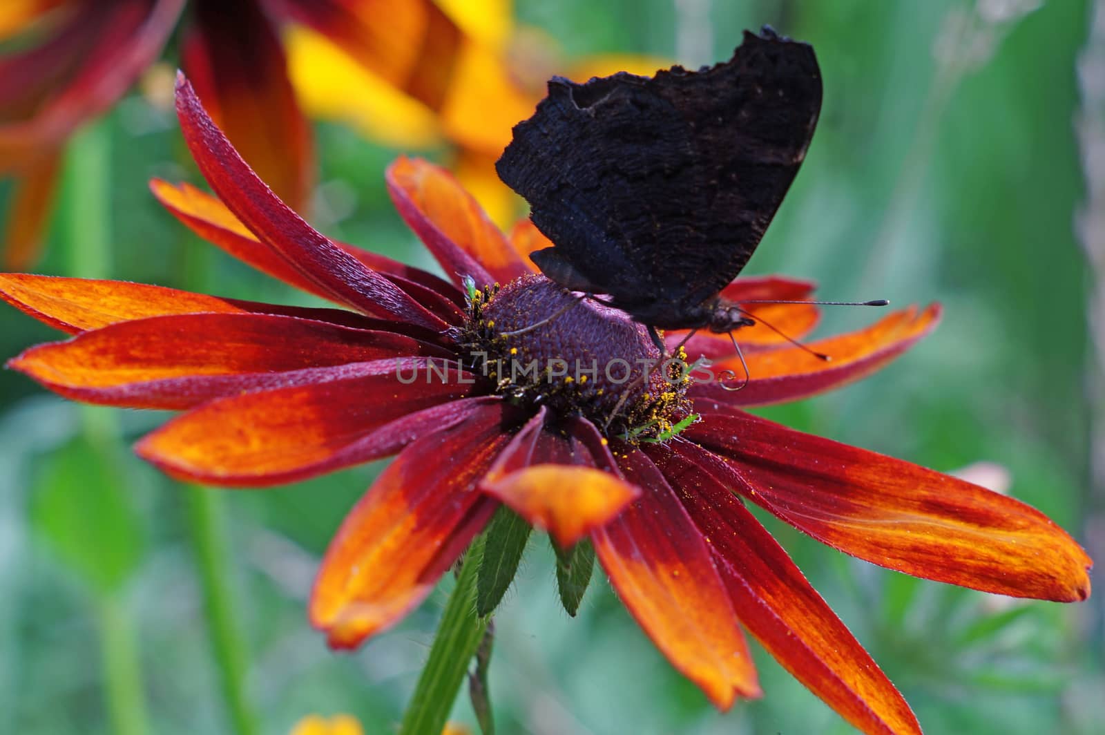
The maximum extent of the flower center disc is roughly 0.9 inches.
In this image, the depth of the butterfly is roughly 6.7 inches.
